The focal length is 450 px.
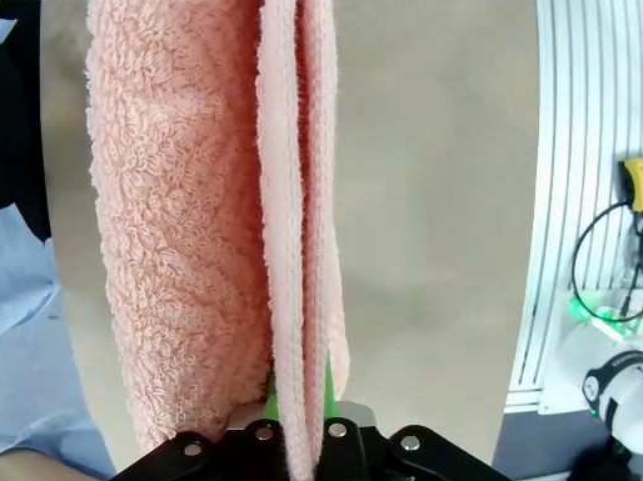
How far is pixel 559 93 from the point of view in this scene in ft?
1.98

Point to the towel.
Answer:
(218, 196)

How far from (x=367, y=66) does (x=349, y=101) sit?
0.04m

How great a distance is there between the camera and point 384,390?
559mm

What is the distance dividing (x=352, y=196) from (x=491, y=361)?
282mm

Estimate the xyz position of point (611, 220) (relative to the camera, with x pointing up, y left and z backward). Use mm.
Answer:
(36, -486, -654)

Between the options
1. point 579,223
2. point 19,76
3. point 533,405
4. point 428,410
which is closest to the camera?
point 19,76

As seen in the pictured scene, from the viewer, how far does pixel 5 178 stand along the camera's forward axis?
42.2 centimetres

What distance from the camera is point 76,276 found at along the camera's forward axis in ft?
1.73

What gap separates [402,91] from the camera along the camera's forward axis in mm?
470

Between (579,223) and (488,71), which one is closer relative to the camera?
(488,71)

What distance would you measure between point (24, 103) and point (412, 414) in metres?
0.63

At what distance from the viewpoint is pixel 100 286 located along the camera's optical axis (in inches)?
20.83

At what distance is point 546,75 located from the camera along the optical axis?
59.9 centimetres

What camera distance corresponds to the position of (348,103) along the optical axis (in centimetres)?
47.3

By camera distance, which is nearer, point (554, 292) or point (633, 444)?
point (633, 444)

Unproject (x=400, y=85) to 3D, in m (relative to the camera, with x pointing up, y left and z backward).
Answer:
(0.168, -0.087, -0.468)

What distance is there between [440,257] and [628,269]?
43.6 cm
